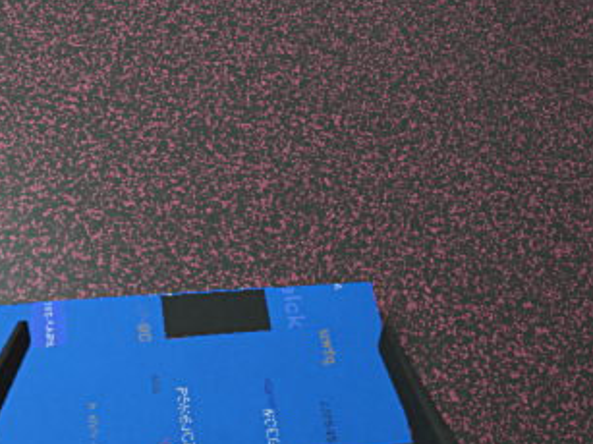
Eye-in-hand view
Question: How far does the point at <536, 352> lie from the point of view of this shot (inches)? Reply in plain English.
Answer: It's about 12.1 inches away.

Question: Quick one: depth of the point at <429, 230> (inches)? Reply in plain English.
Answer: 12.9 inches, roughly.

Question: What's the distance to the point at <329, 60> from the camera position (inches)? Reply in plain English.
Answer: Roughly 14.7 inches from the viewpoint.

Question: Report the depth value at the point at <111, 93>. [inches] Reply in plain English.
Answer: I'd say 12.2 inches.

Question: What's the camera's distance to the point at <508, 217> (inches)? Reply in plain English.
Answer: Looks like 13.7 inches.

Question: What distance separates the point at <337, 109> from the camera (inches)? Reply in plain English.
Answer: Close to 13.9 inches.

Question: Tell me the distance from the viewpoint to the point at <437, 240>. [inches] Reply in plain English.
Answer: 12.8 inches from the camera.

